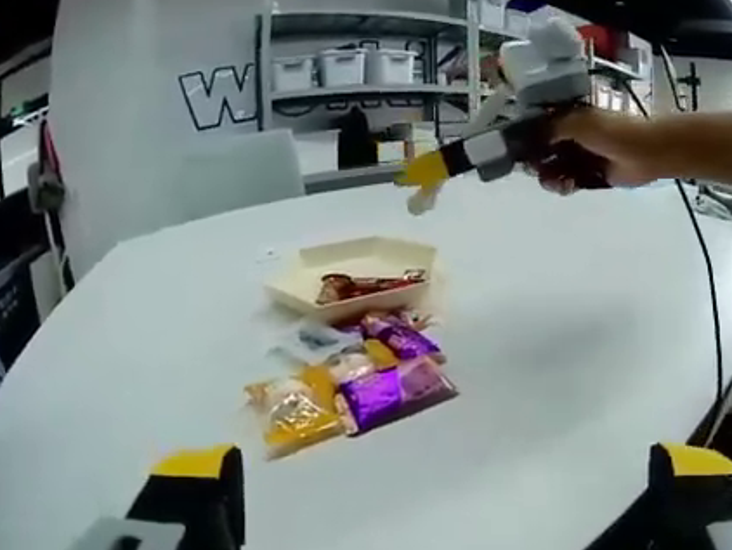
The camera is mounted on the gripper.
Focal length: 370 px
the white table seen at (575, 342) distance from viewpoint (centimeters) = 28.8
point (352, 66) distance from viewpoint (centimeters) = 208.1
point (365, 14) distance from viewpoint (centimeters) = 203.2
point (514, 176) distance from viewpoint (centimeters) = 133.2
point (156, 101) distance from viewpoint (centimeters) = 214.1
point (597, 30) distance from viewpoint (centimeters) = 305.8
